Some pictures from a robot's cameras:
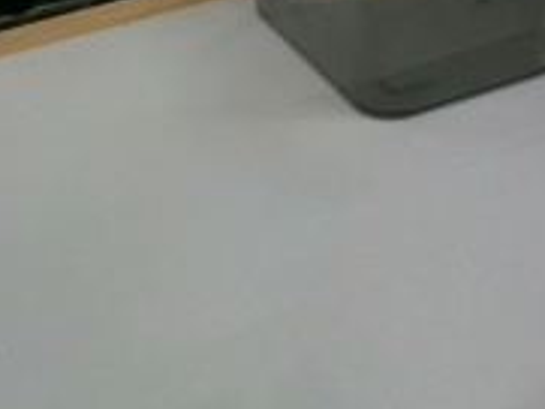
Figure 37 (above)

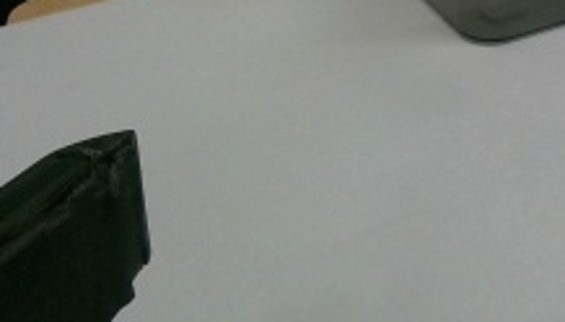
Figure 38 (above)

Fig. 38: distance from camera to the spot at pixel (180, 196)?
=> The camera is separated from the spot at pixel (180, 196) by 9.8 inches.
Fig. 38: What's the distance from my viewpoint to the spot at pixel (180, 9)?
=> The camera sees the spot at pixel (180, 9) at a depth of 15.2 inches.
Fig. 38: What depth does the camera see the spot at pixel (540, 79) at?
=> The image puts the spot at pixel (540, 79) at a depth of 10.0 inches.
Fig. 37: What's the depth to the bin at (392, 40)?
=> Relative to the camera, the bin at (392, 40) sits at a depth of 10.8 inches.
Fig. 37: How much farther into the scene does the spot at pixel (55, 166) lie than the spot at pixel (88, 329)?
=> The distance from the camera to the spot at pixel (55, 166) minus the distance to the spot at pixel (88, 329) comes out to 3.1 inches.
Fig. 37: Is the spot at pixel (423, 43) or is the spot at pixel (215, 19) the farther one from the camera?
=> Of the pair the spot at pixel (423, 43) and the spot at pixel (215, 19), the one farther out is the spot at pixel (215, 19).
